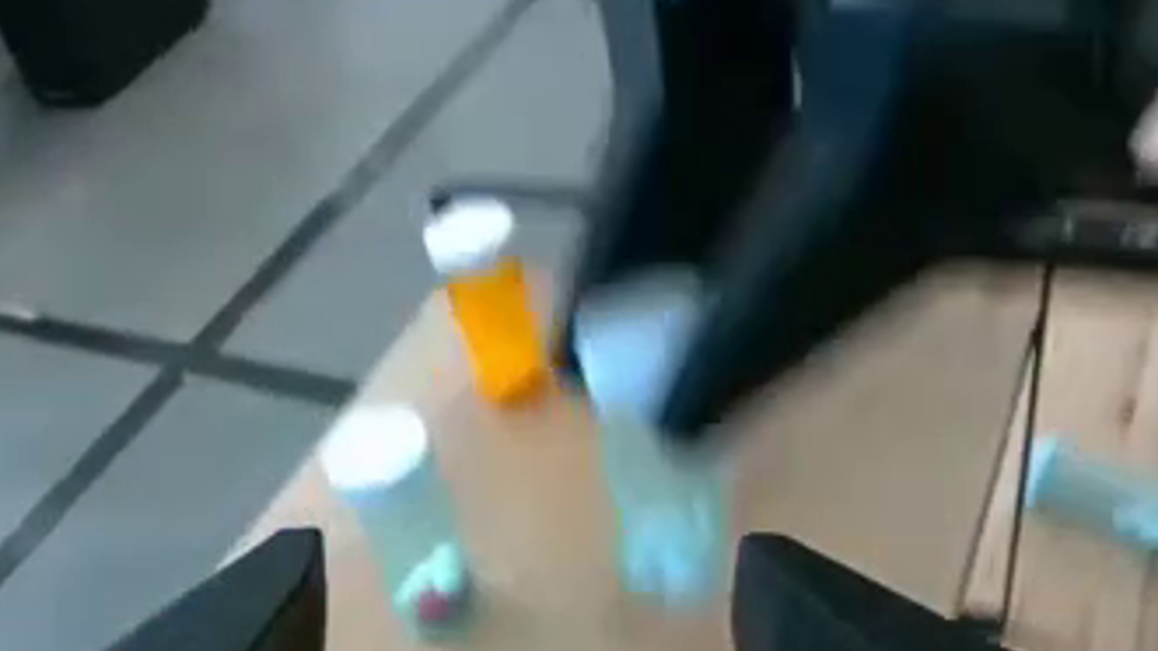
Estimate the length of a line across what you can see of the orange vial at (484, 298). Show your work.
True size ≈ 6.4 cm
Edge pixels: (461, 202), (510, 399)
Apparent size = √((510 - 461)² + (399 - 202)²) = 203 px
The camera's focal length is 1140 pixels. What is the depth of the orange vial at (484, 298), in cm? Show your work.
Depth = focal length · true size / apparent size = 1140 · 6.4 / 203 = 35.9 cm
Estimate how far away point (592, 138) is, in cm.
244.9
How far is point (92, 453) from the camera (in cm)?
205.7
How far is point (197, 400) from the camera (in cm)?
209.4
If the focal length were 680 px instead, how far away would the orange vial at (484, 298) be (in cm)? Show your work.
Depth = focal length · true size / apparent size = 680 · 6.4 / 203 = 21.4 cm
